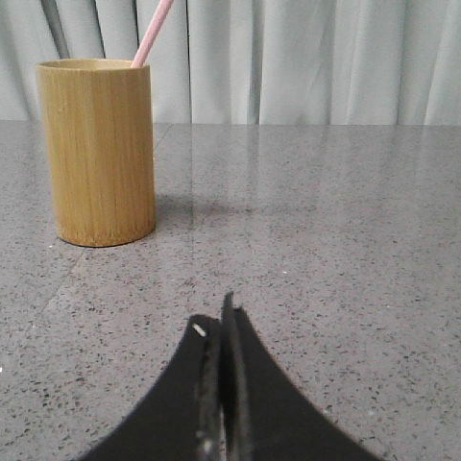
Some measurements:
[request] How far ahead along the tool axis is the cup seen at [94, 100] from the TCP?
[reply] 0.227 metres
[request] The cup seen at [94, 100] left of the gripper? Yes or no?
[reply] Yes
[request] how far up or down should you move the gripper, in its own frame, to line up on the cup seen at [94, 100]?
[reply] 0.034 metres up
